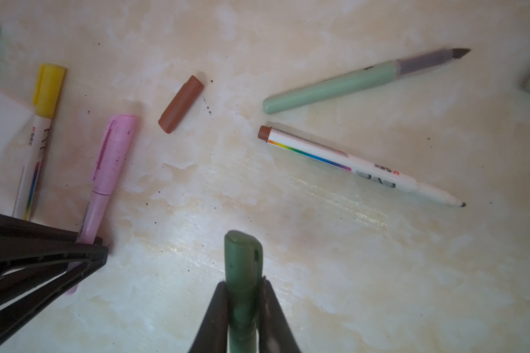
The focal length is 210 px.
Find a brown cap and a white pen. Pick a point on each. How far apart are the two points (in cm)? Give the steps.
Brown cap: pixel (191, 89), depth ~ 14.5 cm
White pen: pixel (303, 147), depth ~ 13.4 cm
Difference in the image plane ~ 8.6 cm
Depth difference = 14.5 - 13.4 = 1.1 cm
Total distance = sqrt(difference in the image plane**2 + depth difference**2) = sqrt(8.6**2 + 1.1**2) = 8.7 cm
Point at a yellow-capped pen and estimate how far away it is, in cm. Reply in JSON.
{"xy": [50, 75], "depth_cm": 16.4}
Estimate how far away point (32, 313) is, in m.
0.13
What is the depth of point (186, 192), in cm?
15.8
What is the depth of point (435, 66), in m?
0.12
